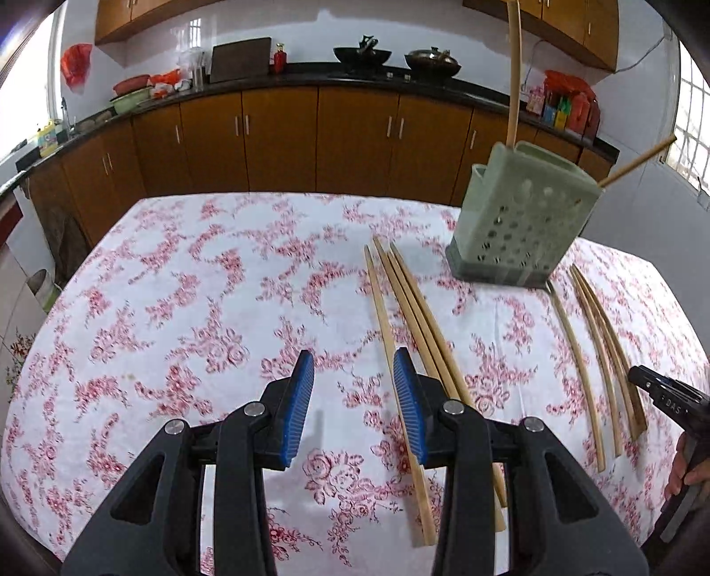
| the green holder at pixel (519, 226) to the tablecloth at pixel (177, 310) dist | 322 mm |
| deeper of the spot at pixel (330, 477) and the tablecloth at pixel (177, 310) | the tablecloth at pixel (177, 310) |
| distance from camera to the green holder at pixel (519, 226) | 217 mm |
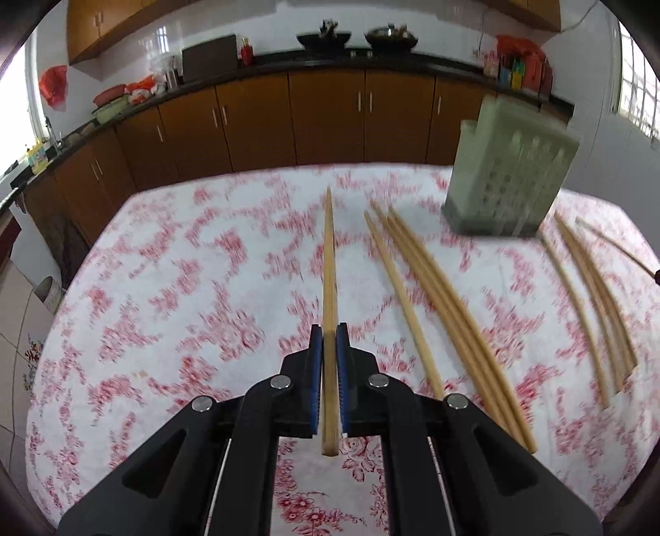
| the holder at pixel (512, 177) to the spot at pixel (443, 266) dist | 114 mm |
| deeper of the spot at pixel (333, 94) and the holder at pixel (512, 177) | the spot at pixel (333, 94) |
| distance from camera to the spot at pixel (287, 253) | 229 mm |
